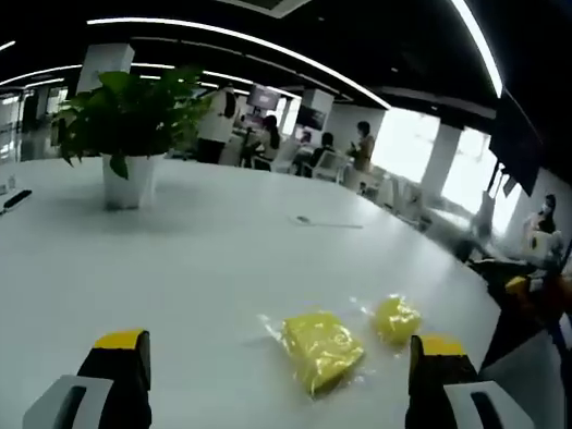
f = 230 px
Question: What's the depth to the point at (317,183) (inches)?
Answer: About 49.7 in.

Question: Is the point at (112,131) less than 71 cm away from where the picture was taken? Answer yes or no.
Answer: Yes.

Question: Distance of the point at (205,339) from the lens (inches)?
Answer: About 8.9 in.

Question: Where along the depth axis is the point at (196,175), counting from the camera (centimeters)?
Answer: About 80.0 cm.

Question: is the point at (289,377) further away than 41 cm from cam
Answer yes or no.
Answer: No.

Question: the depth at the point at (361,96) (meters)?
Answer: About 5.508 m.

